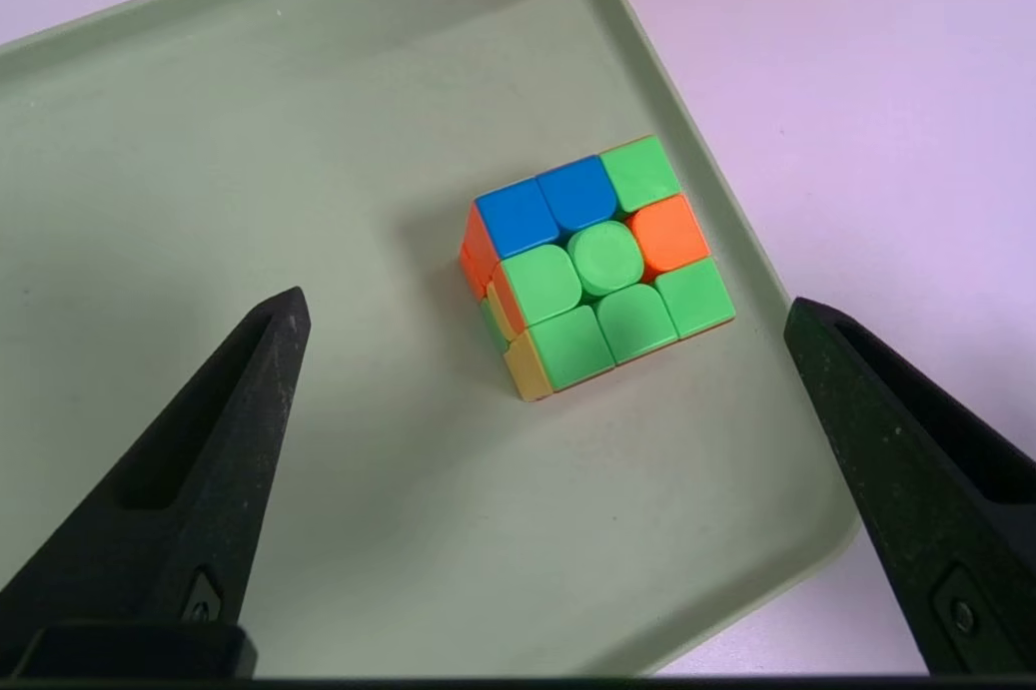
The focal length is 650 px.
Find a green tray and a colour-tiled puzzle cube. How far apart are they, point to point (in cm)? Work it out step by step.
Green tray: pixel (237, 142), depth ≈ 21.8 cm
Colour-tiled puzzle cube: pixel (587, 264), depth ≈ 16.8 cm
Offset across the image ≈ 12.1 cm
Depth offset = 21.8 − 16.8 = 5.0 cm
Straight-line distance = √(offset across the image² + depth offset²) = √(12.1² + 5.0²) = 13.1 cm
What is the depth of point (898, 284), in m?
0.242
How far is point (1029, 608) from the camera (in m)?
0.065
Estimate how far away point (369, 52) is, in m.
0.229
